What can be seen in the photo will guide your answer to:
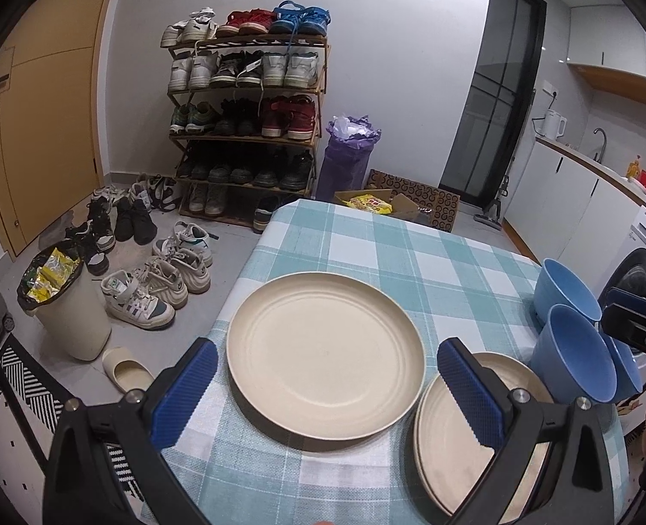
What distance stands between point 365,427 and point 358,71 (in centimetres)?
123.9

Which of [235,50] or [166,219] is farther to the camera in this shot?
[166,219]

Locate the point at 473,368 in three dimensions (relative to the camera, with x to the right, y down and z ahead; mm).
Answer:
(57, 40, 82)

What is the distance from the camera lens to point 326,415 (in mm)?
205

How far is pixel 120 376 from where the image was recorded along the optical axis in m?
0.512

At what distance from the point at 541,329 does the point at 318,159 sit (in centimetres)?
111.8

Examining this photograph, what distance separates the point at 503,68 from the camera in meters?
1.180

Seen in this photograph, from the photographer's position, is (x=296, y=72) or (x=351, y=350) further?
(x=296, y=72)

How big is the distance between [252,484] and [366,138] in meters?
0.929

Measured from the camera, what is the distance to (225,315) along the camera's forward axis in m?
0.275

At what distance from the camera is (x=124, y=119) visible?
114.0 cm

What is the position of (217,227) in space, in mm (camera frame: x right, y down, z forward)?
(-494, -163, 1162)

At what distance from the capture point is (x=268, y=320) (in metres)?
0.271

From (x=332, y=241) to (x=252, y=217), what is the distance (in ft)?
2.906

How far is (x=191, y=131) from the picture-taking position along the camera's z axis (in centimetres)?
90.3

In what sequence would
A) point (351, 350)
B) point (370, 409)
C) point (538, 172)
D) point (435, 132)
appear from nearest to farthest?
point (370, 409) < point (351, 350) < point (435, 132) < point (538, 172)

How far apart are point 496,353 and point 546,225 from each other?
174.4 centimetres

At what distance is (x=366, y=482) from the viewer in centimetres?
15.9

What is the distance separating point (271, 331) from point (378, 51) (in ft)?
3.942

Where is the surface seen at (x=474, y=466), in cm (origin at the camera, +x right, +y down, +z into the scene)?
(14.3, 19.4, 16.1)

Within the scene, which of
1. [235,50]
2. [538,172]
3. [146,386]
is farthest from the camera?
[538,172]

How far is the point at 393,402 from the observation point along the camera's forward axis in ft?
0.714
